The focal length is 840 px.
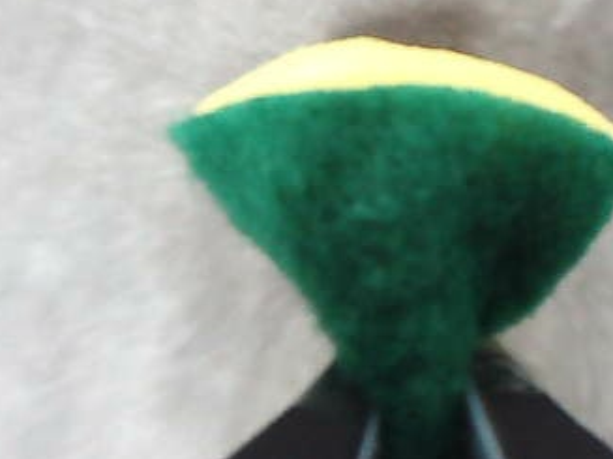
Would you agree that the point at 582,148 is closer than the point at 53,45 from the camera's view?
Yes

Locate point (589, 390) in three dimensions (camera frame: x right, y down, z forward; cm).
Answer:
(5.0, 2.9, 14.7)

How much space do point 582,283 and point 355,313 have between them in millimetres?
61

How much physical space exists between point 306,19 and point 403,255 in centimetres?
6.1

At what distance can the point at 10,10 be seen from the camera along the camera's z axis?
0.506 ft

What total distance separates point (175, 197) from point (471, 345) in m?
0.070

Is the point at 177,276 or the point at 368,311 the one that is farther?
the point at 177,276

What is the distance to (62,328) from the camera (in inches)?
6.34

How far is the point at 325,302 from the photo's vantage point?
4.05 inches

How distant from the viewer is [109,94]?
15.3cm

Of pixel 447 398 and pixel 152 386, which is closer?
pixel 447 398

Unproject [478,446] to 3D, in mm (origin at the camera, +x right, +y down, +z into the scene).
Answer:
(18, 23, 90)

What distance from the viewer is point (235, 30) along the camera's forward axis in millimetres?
147

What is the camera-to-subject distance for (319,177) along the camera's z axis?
0.101 m

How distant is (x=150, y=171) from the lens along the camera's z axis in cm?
15.4

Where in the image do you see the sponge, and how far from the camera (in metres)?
(407, 208), 0.098 metres

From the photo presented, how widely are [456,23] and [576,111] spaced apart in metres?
0.041

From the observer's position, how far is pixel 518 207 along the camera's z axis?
10.1 cm
